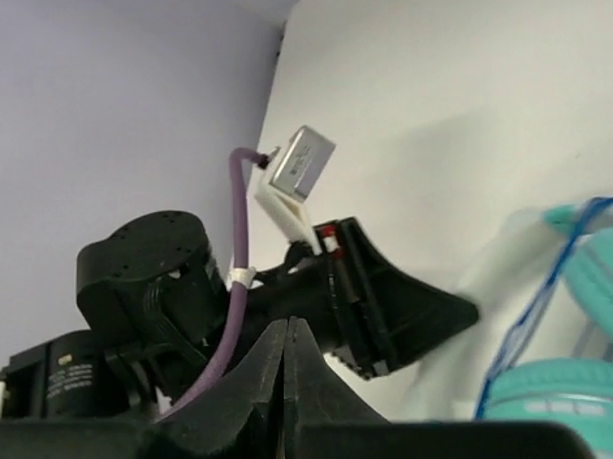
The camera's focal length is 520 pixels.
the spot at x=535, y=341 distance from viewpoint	0.339 m.
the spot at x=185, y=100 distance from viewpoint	0.822 m.
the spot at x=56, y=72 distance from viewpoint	0.725 m.
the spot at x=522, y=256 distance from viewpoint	0.352 m.
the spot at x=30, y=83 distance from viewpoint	0.707 m.
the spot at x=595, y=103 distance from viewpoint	0.356 m.
